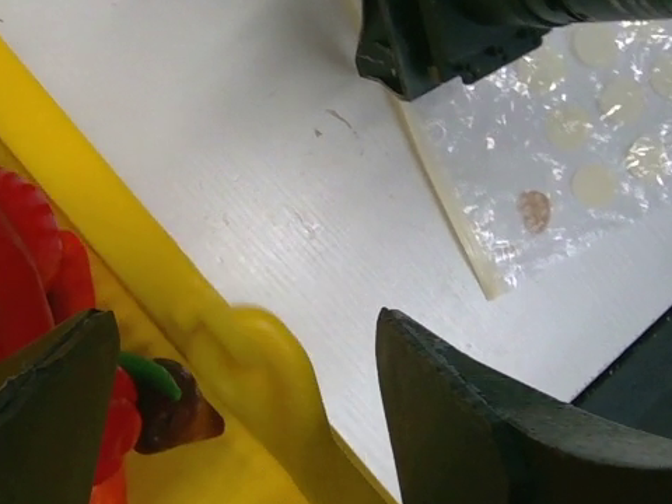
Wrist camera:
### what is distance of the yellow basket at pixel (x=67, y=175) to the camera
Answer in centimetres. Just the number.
11.9

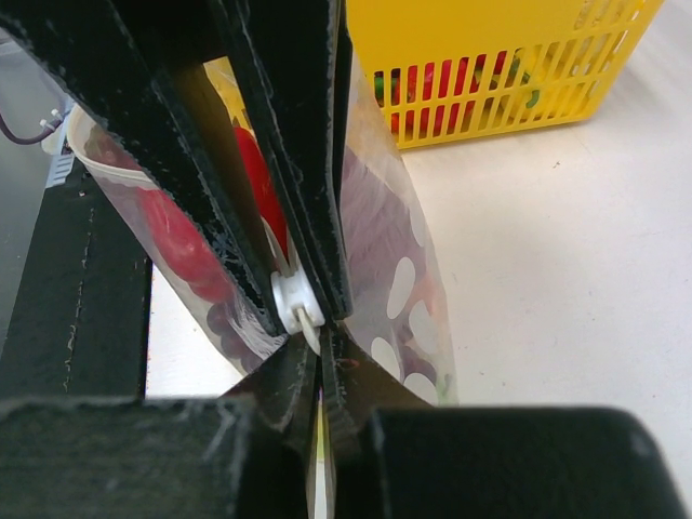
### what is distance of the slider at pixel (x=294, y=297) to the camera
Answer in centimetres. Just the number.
11.5

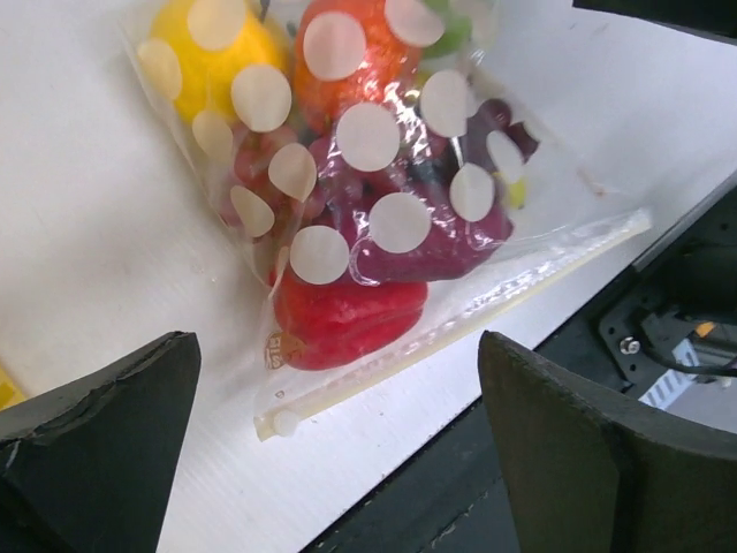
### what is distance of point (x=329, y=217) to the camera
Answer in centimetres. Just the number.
22.7

